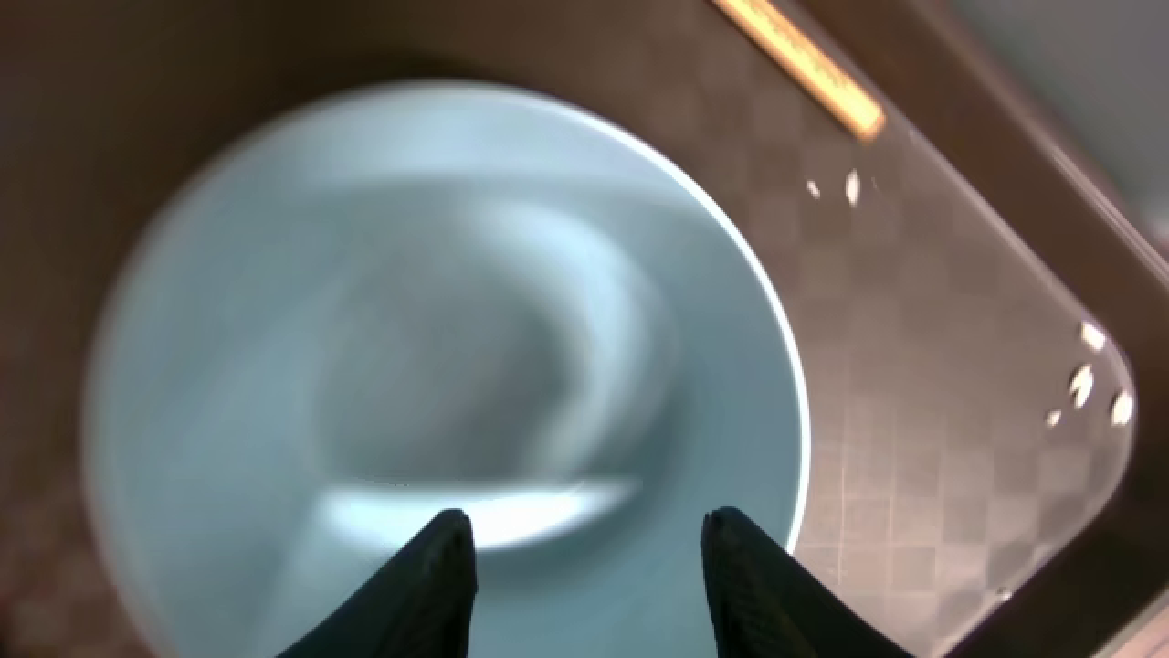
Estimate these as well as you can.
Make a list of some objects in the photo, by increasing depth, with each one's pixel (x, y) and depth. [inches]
- wooden stick: [791, 48]; 5.3 in
- light blue bowl: [384, 309]; 5.5 in
- brown checkered tray: [963, 434]; 5.7 in

